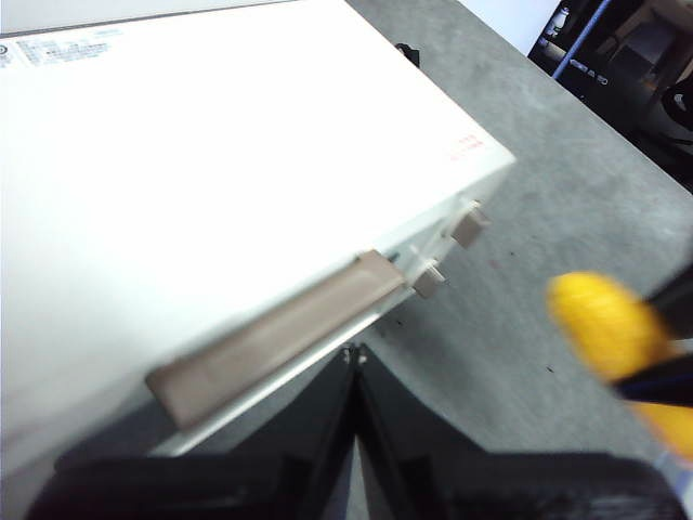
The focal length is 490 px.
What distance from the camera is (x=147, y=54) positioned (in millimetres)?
301

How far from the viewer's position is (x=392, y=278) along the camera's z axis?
0.262 meters

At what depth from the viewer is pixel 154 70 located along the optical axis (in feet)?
0.962

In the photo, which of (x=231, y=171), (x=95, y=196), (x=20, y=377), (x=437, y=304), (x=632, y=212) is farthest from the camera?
(x=632, y=212)

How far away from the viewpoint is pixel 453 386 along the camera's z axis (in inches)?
18.21

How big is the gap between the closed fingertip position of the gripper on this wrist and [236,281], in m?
0.117

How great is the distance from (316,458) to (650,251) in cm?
73.6

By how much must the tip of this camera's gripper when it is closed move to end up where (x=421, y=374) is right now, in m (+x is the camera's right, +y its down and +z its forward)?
(0.062, 0.077, 0.337)

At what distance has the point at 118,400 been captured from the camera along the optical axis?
202mm

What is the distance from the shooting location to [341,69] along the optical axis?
34.8cm

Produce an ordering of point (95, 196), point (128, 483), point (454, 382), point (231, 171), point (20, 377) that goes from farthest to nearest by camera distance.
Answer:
point (454, 382), point (231, 171), point (95, 196), point (20, 377), point (128, 483)

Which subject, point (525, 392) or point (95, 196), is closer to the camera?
point (95, 196)

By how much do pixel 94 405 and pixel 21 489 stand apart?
0.059 meters

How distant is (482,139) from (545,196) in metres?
0.385

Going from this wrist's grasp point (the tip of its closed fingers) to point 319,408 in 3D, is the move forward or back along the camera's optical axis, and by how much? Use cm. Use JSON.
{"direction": "back", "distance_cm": 3.0}

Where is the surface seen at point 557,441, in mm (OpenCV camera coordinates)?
(189, 169, 461)

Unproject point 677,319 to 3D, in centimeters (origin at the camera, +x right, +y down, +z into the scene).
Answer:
(15.8, 2.9, 24.2)

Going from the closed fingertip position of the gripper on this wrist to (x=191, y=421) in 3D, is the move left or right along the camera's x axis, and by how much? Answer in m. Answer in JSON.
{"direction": "left", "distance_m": 0.065}

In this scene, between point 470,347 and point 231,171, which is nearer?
point 231,171

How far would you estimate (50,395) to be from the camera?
17.5 centimetres

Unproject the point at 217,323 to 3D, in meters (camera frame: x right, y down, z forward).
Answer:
(-0.059, 0.027, 0.212)

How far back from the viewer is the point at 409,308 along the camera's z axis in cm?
50.4

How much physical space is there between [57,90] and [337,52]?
18.5cm

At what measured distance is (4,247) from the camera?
0.664 feet

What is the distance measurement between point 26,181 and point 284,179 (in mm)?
120

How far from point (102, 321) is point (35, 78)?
155 mm

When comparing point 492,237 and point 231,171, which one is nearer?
point 231,171
